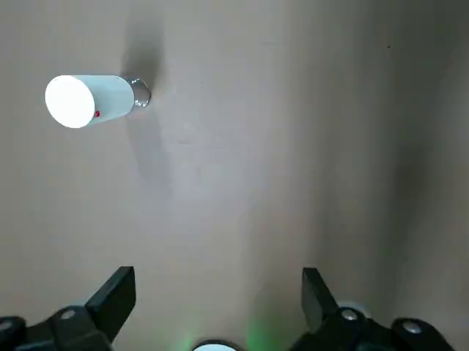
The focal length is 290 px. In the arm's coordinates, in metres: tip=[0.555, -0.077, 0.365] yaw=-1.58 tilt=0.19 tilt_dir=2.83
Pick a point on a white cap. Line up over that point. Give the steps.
White cap: at (69, 98)
Spot straight below the gripper: (246, 144)
Gap right in the image: about -0.197 m
Gap up in the image: about 0.087 m
Image right, in the arm's axes = (cos(yaw), sin(yaw)) = (cos(-1.58), sin(-1.58)) = (-0.009, -1.000)
Image up, in the arm's axes = (-sin(yaw), cos(yaw)) = (1.000, -0.009)
Move = gap right * image right + gap up * image up = -0.197 * (-0.009, -1.000) + 0.087 * (1.000, -0.009) = (0.089, 0.196) m
Target = tip + move = (0.555, -0.077) + (0.089, 0.196) = (0.644, 0.119) m
Distance to move = sqrt(0.089^2 + 0.196^2) = 0.215 m
Lined up before moving (within 0.02 m)? 0.215 >= 0.02, so no
